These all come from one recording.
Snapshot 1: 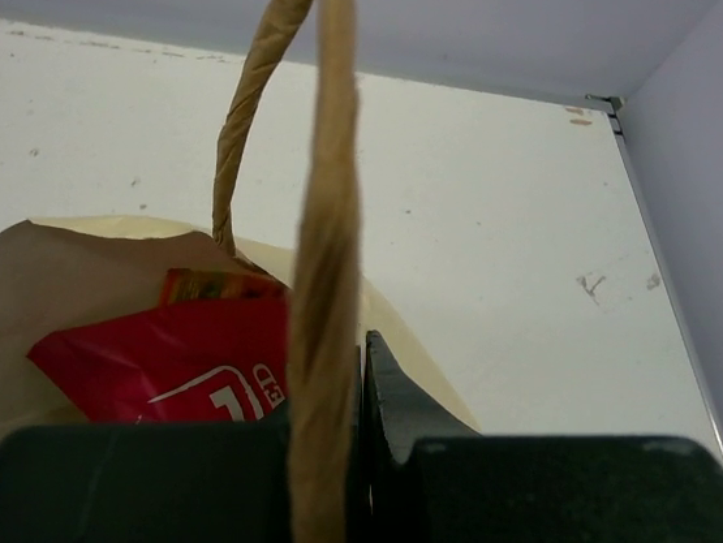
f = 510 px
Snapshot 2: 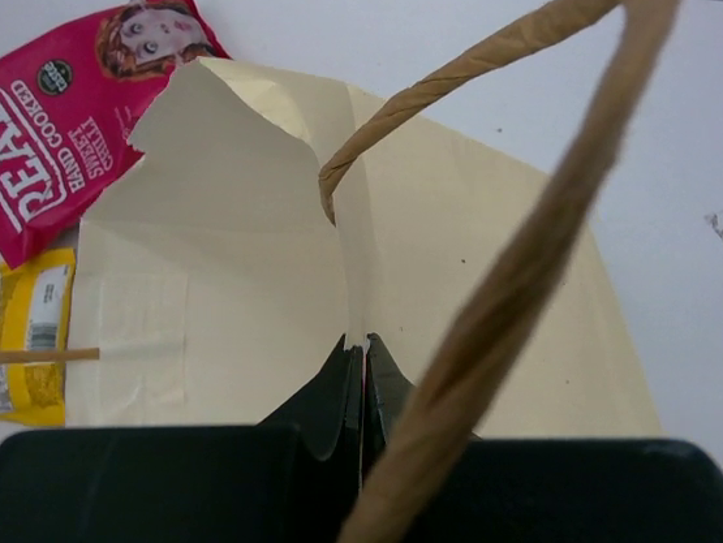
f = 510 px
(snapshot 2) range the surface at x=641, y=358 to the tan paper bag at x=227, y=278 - 0.312 meters.
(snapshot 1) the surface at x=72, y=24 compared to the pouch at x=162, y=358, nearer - The pouch at x=162, y=358.
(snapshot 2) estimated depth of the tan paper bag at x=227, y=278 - 0.275 meters.
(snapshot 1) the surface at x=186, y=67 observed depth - 0.537 meters.
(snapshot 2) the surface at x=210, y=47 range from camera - 0.426 meters.
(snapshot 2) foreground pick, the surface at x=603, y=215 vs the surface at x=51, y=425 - The surface at x=51, y=425.
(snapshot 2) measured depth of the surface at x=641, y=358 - 0.385 meters.
